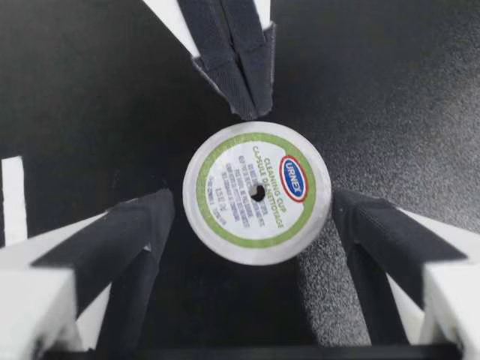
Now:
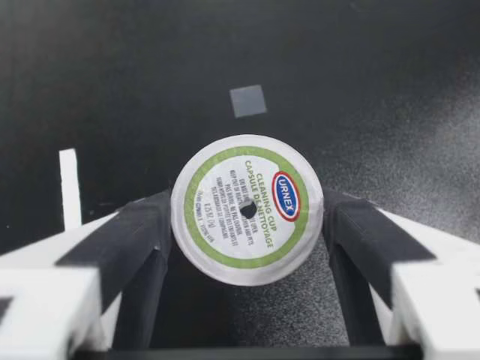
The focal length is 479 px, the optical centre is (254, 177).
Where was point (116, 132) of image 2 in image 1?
[76, 133]
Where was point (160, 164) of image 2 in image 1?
[133, 176]
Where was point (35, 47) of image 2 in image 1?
out of view
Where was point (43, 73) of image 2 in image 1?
out of view
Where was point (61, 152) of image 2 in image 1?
[4, 162]
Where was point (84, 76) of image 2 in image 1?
[35, 60]
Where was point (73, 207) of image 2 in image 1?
[18, 233]
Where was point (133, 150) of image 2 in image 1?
[97, 157]
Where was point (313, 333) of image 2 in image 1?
out of view
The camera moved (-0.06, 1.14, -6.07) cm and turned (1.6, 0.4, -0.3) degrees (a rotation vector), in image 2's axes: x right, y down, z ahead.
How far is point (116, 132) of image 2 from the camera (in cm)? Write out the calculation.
Match in image 1: (76, 133)
Lens distortion: small
Without the rotation = (76, 133) rotated by (-1.6, -0.4, 0.3) degrees = (73, 145)
Disparity in x = 73 - 116 = -43 px
Pixels from centre = 73 - 254 = -181 px
Depth = (focal length * move right - pixels from centre * move ahead) / disparity = (479 * (-0.06) - (-181) * (-6.07)) / (-43) = (-28.74 - 1098.67) / (-43) = -1127.41 / (-43) = 26.2 cm
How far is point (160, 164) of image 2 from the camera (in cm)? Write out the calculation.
Match in image 1: (133, 176)
Lens distortion: small
Without the rotation = (133, 176) rotated by (-1.6, -0.4, 0.3) degrees = (129, 189)
Disparity in x = 129 - 160 = -31 px
Pixels from centre = 129 - 254 = -125 px
Depth = (focal length * move right - pixels from centre * move ahead) / disparity = (479 * (-0.06) - (-125) * (-6.07)) / (-31) = (-28.74 - 758.75) / (-31) = -787.49 / (-31) = 25.4 cm
